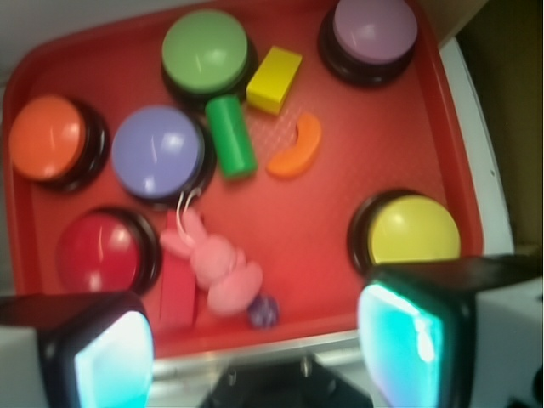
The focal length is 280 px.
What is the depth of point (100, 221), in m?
0.22
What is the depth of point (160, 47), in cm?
25.7
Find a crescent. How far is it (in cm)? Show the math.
Pixel: (296, 147)
Endpoints: (279, 177), (319, 120)
Size in the image = sqrt((319 - 279)^2 + (177 - 120)^2) = 70 px
Physical size: about 5.9 cm
Distance = focal length * physical size / size in the image = 280 * 5.9 / 70 = 23.6 cm
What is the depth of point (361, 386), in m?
0.23
